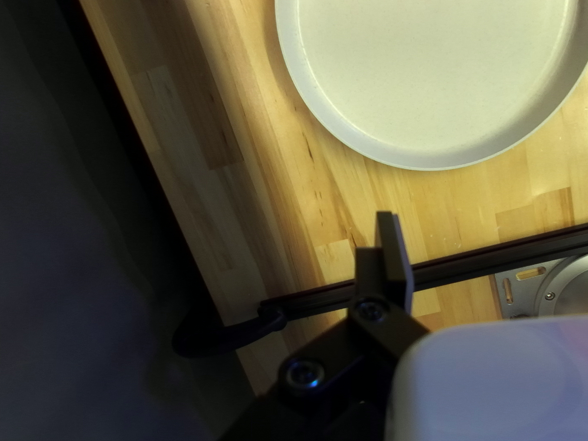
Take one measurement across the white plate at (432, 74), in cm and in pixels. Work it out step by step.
True size ≈ 22.5 cm
Edge pixels: (295, 85), (575, 85)
Size in the image = 575 - 295 = 280 px
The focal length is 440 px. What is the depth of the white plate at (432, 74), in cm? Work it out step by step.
Depth = focal length * true size / size in the image = 440 * 22.5 / 280 = 35.4 cm
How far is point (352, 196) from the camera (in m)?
0.404
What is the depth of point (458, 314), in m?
0.447
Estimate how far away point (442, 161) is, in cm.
37.7
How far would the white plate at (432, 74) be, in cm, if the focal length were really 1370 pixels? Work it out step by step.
Depth = focal length * true size / size in the image = 1370 * 22.5 / 280 = 110.1 cm
